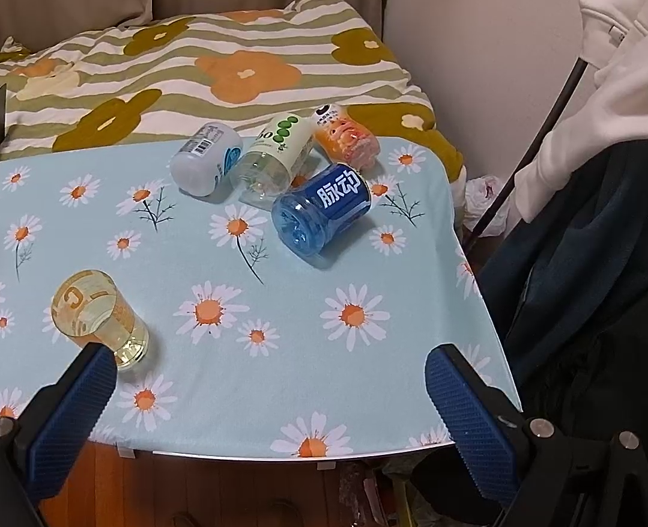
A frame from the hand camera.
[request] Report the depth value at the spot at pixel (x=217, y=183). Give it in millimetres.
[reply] The camera is 389 mm from the spot at pixel (x=217, y=183).
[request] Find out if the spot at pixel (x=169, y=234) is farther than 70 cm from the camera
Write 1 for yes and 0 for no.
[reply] 0
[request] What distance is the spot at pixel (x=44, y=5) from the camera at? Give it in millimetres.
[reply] Roughly 955 mm.
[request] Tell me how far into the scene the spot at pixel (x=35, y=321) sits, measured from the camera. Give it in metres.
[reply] I'd say 0.295 m.
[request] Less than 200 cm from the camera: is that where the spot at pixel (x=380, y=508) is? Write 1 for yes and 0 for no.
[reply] 1
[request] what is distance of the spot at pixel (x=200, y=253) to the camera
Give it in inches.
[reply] I'd say 14.4 in.
